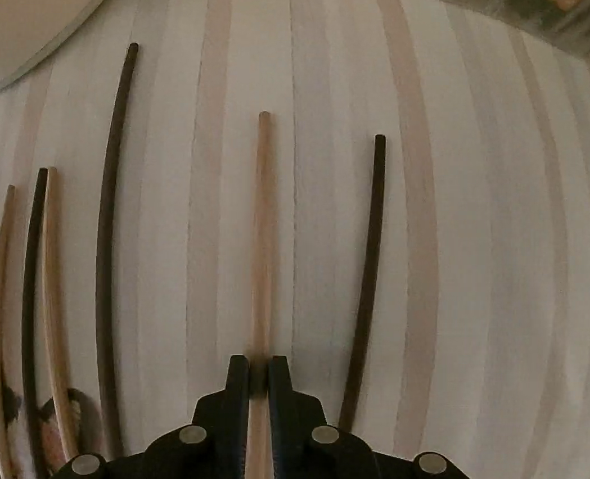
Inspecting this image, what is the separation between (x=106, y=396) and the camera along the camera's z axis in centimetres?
11.8

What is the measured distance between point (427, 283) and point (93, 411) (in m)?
0.147

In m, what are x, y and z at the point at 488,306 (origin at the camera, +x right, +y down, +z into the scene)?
(0.078, 0.024, 0.120)

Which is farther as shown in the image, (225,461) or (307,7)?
(307,7)

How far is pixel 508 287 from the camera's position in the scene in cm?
12.1

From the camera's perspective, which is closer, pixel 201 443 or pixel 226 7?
pixel 201 443

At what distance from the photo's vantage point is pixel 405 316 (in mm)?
120

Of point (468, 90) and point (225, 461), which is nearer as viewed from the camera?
point (225, 461)

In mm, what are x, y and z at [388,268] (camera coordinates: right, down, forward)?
(34, 10, 122)

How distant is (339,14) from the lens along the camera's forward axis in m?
0.133

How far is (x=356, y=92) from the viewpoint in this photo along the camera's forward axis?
129mm

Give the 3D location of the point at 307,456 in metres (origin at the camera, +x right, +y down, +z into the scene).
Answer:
(0.004, 0.049, 0.067)

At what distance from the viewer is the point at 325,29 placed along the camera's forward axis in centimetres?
13.2

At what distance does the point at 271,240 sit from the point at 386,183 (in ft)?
0.156

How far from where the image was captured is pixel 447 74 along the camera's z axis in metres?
0.130

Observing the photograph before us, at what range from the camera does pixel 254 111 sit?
127mm

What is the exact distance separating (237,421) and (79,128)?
0.135 metres

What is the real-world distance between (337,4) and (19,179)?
170mm

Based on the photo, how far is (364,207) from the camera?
0.124 meters

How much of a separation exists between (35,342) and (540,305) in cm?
22.5

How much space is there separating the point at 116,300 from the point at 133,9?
0.144 meters
